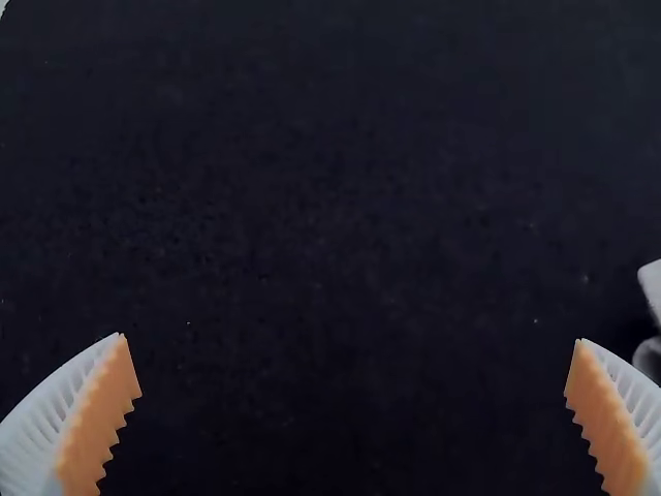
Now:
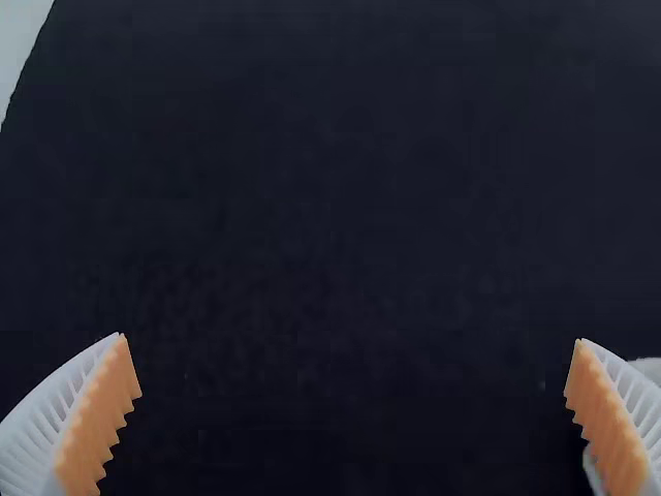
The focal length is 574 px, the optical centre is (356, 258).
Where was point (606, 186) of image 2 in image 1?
[637, 90]
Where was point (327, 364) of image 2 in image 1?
[346, 246]
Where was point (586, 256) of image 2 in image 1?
[622, 154]
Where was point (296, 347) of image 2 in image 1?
[310, 227]
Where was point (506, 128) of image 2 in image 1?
[532, 25]
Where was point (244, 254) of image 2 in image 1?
[252, 129]
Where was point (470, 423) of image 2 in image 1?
[510, 319]
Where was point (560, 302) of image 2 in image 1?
[599, 196]
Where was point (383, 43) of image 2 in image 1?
out of view
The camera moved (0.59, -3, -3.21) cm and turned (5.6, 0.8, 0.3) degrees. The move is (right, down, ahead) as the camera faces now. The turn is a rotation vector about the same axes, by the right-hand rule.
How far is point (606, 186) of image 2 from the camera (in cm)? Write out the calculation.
In image 1: (637, 90)
Lens distortion: too large to triangulate
Estimated depth: about 36.5 cm
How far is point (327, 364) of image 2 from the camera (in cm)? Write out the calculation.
In image 1: (346, 246)
Lens distortion: small
Without the rotation = (346, 246) rotated by (-5.6, -0.8, -0.3) degrees = (338, 302)
Parallax in y = 302 - 364 = -62 px
Pixels from centre = 302 - 258 = 44 px
Depth = (focal length * move down - pixels from centre * move ahead) / parallax = (574 * (-3) - 44 * (-3.21)) / (-62) = (-1722 - (-141.24)) / (-62) = -1580.76 / (-62) = 25.5 cm
